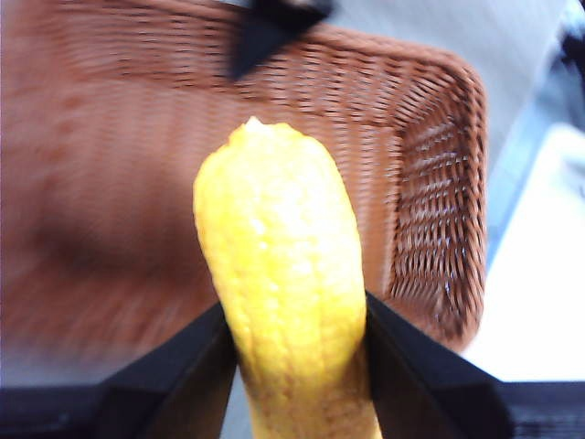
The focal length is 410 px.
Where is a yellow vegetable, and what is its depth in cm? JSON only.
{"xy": [275, 219], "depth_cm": 8.9}
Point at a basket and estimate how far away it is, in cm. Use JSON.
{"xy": [121, 98], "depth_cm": 27.9}
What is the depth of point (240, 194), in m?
0.088
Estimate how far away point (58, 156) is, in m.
0.262
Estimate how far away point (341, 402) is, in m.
0.104
